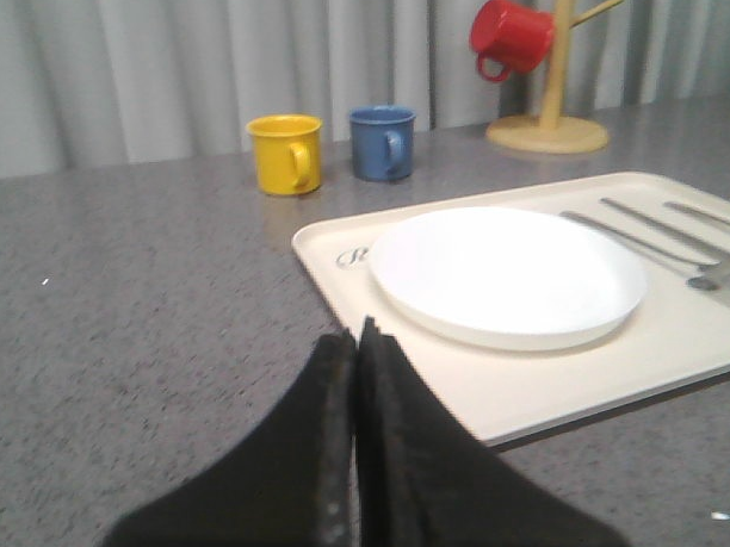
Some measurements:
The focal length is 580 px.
farther object (the spot at pixel x=579, y=206 | the spot at pixel x=255, y=396): spot at pixel x=579, y=206
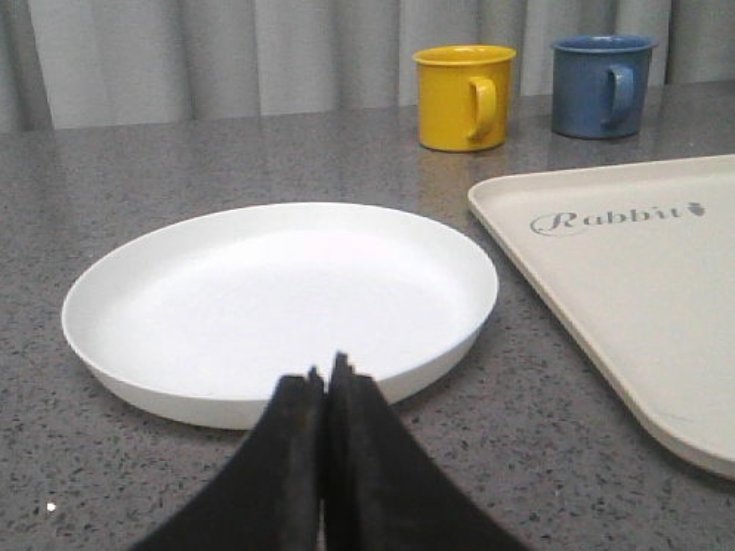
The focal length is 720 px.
farther object (the spot at pixel x=573, y=58 | the spot at pixel x=546, y=405): spot at pixel x=573, y=58
